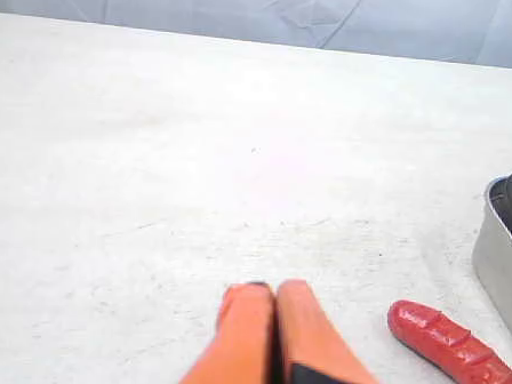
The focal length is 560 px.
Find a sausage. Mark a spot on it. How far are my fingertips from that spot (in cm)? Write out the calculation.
Where the fingertips would meet: at (276, 325), depth ≈ 12.0 cm
Sausage: at (436, 337), depth ≈ 32.6 cm
Forward = object depth − fingertip depth = 32.6 − 12.0 = 20.6 cm
Right of the fingertips ≈ 9.5 cm
Down from the fingertips ≈ 6.2 cm
Straight-line distance = √(forward² + right² + down²) = √(20.6² + 9.5² + 6.2²) = 23.5 cm
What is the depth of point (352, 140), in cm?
53.4
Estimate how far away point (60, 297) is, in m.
0.339
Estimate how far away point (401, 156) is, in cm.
52.2
